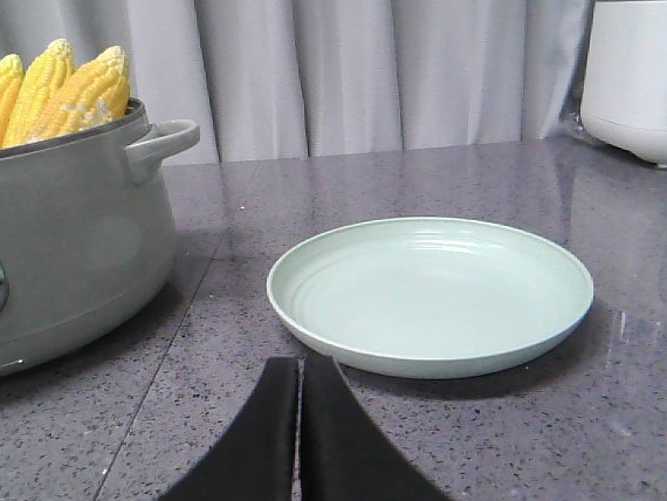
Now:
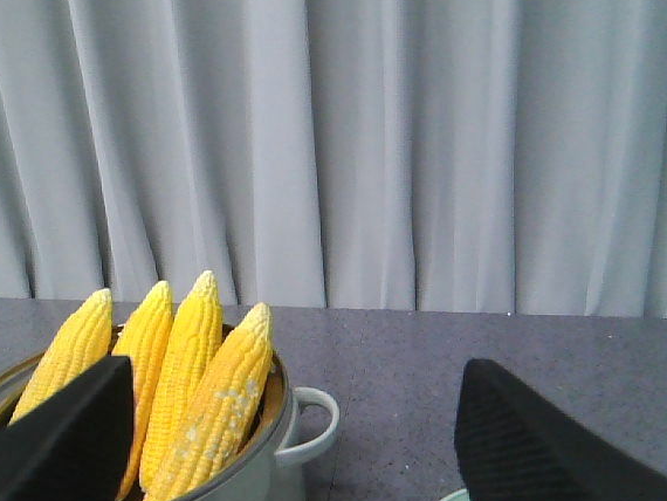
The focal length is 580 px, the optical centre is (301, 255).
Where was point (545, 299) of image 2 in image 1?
[431, 133]
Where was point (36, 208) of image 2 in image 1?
out of view
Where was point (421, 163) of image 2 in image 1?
out of view
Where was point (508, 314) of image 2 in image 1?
[396, 150]
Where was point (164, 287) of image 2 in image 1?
[13, 58]
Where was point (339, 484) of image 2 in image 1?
[221, 257]
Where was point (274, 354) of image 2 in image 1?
[134, 101]
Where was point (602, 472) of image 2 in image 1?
on the gripper
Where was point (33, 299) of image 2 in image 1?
out of view
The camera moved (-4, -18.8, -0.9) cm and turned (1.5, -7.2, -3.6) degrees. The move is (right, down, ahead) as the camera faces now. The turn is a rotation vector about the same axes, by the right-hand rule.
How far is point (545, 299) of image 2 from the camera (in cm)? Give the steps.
In image 1: (431, 133)
Lens distortion: small
With the camera's turn undone = (431, 133) rotated by (-1.5, 7.2, 3.6) degrees = (517, 155)
Parallax in y = 155 - 299 = -144 px
Pixels from centre = 155 - 255 = -100 px
Depth = (focal length · move down - pixels from centre · move ahead) / parallax = (580 · (-18.8) - (-100) · (-0.9)) / (-144) = (-10904 - 90) / (-144) = -10994 / (-144) = 76.3 cm
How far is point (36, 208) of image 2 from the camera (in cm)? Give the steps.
In image 1: out of view, so can't triangulate
Depth ≈ 85.1 cm
